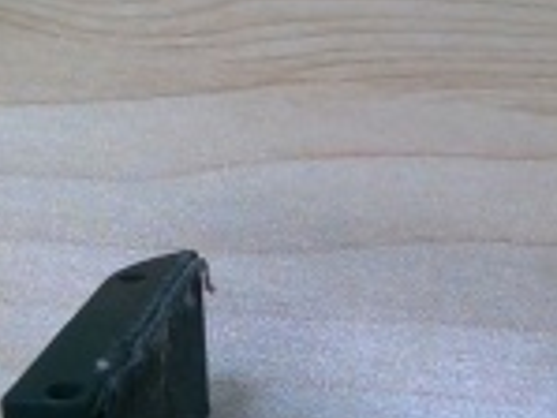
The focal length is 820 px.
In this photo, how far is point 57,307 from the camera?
0.12 metres

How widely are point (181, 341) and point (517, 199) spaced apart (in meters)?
0.06

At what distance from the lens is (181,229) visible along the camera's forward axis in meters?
0.12

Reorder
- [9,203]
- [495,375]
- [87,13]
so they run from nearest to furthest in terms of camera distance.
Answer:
[495,375]
[9,203]
[87,13]

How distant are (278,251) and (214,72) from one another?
3.7 centimetres

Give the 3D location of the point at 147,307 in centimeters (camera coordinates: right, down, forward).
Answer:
(-1.2, 0.9, 7.6)

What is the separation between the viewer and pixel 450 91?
0.444ft

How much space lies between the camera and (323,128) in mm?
133

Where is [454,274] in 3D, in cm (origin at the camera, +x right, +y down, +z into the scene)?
(2.6, 1.0, 11.6)

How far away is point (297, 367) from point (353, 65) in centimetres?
5.6

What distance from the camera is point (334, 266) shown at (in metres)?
0.12

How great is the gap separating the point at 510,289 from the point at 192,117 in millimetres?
58

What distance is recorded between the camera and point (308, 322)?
11.4 centimetres

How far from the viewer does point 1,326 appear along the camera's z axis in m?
0.12

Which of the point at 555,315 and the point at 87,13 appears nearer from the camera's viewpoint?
the point at 555,315

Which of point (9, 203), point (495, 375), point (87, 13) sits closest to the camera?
point (495, 375)

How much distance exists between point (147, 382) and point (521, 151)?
0.08 m

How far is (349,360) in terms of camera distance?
0.11m

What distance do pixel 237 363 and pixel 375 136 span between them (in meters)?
0.04

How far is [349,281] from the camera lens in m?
0.12

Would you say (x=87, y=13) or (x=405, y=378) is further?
(x=87, y=13)

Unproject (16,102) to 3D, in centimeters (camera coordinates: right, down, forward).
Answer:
(-4.2, -1.7, 14.1)

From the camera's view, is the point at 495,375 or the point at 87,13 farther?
the point at 87,13
